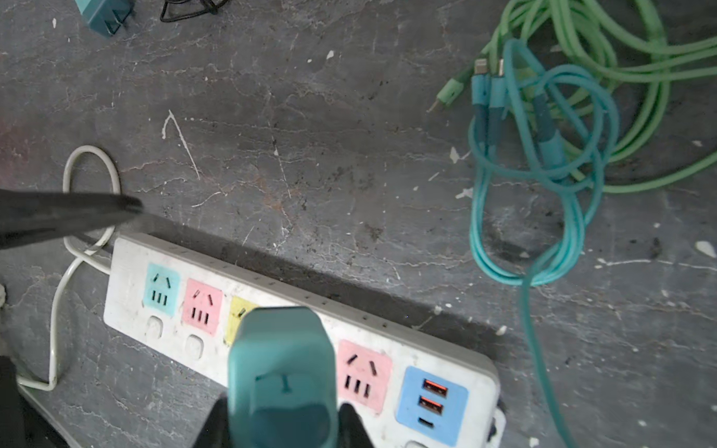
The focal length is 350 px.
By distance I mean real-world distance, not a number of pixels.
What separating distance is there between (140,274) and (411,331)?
0.707 ft

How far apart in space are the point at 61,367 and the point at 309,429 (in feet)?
1.364

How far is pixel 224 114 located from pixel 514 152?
21.3 cm

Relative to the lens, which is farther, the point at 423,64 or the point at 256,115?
the point at 256,115

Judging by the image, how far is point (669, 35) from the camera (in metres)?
0.218

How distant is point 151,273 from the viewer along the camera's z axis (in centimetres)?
26.0

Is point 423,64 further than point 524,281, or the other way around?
point 423,64

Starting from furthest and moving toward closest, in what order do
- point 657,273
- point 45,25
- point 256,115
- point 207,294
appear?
point 45,25, point 256,115, point 207,294, point 657,273

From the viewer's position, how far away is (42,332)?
33.4 cm

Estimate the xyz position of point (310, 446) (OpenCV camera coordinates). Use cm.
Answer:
(-1.0, 4.3, 7.2)

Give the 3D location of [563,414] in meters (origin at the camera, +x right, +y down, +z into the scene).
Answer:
(0.113, 0.102, 0.231)

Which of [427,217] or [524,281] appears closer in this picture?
[524,281]

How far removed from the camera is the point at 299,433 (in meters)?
0.074

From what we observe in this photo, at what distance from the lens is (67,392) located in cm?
32.5

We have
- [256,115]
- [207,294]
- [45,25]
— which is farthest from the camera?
[45,25]

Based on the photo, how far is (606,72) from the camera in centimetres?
19.9

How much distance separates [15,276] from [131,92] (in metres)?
0.263

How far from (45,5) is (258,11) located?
28.5 cm

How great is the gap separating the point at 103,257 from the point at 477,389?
339mm

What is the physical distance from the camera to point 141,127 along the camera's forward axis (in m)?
0.297

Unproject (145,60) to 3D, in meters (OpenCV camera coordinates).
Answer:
(-0.202, -0.146, 0.296)

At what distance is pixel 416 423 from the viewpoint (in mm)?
218

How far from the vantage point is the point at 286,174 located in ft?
0.870
